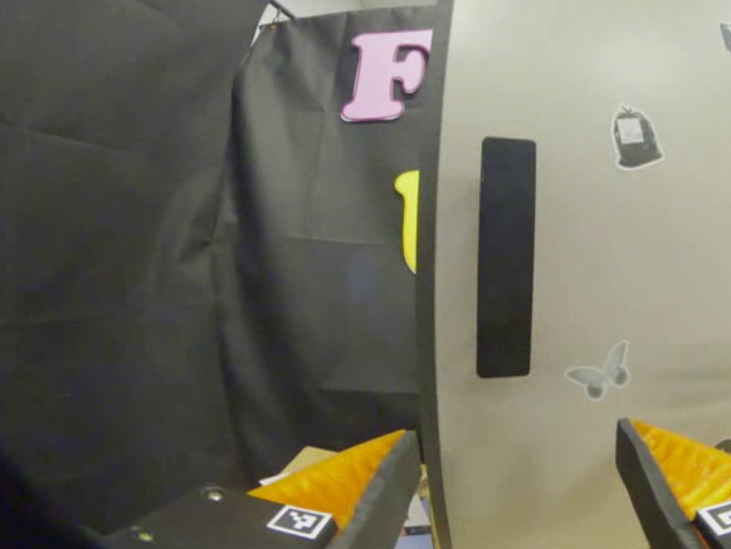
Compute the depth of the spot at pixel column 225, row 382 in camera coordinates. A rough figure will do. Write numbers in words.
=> sixty-six centimetres
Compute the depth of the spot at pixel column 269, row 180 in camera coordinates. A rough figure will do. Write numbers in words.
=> sixty-five centimetres
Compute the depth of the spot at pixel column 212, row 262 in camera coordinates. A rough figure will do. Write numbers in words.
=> sixty-five centimetres
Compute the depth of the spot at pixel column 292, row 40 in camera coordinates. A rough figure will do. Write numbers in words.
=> sixty-nine centimetres
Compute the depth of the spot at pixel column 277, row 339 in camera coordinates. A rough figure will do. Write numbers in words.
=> sixty-five centimetres
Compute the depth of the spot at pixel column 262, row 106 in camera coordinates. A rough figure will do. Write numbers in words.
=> sixty-seven centimetres
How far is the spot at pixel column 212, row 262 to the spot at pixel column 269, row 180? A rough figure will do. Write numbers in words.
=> eighteen centimetres
